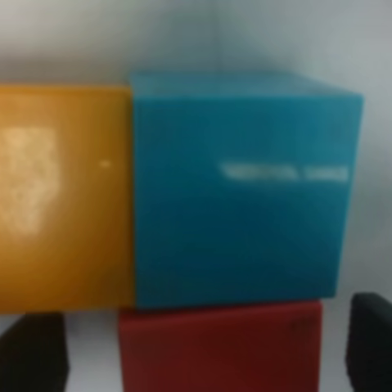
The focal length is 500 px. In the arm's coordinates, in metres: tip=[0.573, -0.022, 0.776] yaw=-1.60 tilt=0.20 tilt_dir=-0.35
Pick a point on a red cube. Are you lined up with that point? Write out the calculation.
Red cube: pixel (219, 348)
Going straight down, the gripper lands at: (194, 321)
Gap right in the picture ≈ 0.003 m
Gap up in the picture ≈ 0.003 m
Picture right, in the arm's axes = (cos(yaw), sin(yaw)) = (cos(-1.60), sin(-1.60)) = (-0.029, -1.000)
Picture up, in the arm's axes = (-sin(yaw), cos(yaw)) = (1.000, -0.029)
Move = gap right × picture right + gap up × picture up = 0.003 × (-0.029, -1.000) + 0.003 × (1.000, -0.029) = (0.003, -0.003) m
Goal = tip + move = (0.573, -0.022) + (0.003, -0.003) = (0.576, -0.025) m
Length of the move = √(0.003² + (-0.003)²) = 0.004 m
Lined up (within 0.02 m)? 0.004 < 0.02, so yes
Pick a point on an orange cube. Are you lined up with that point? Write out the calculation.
Orange cube: pixel (18, 197)
Going straight down, the gripper lands at: (194, 321)
Gap right in the picture ≈ -0.035 m
Gap up in the picture ≈ 0.035 m
Picture right, in the arm's axes = (cos(yaw), sin(yaw)) = (cos(-1.60), sin(-1.60)) = (-0.029, -1.000)
Picture up, in the arm's axes = (-sin(yaw), cos(yaw)) = (1.000, -0.029)
Move = gap right × picture right + gap up × picture up = -0.035 × (-0.029, -1.000) + 0.035 × (1.000, -0.029) = (0.036, 0.034) m
Goal = tip + move = (0.573, -0.022) + (0.036, 0.034) = (0.609, 0.012) m
Length of the move = √(0.036² + 0.034²) = 0.050 m
Lined up (within 0.02 m)? 0.050 ≥ 0.02, so no
